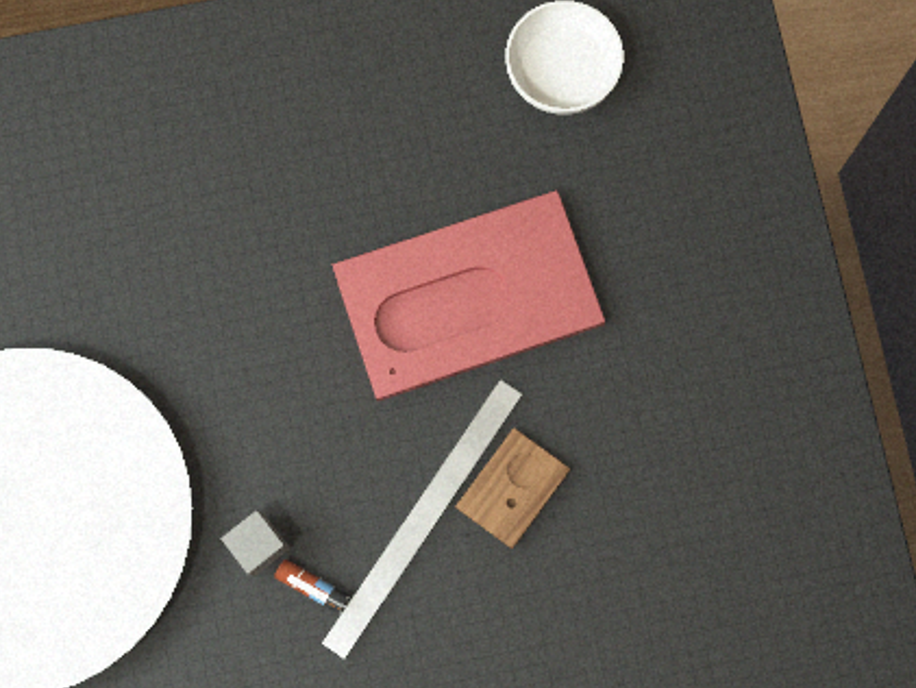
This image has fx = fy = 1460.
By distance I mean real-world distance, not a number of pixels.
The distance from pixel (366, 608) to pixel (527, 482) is 5 inches.
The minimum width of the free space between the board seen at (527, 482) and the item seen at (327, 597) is 4 inches.
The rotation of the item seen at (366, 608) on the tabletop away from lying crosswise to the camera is 56°.
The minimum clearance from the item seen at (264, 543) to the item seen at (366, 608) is 2 inches.
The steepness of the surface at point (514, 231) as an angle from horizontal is 0°.
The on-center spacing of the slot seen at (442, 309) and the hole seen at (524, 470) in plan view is 5 inches.
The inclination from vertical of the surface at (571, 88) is 90°.
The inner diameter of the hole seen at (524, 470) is 1 inch.
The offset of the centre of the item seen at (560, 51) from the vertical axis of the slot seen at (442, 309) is 8 inches.
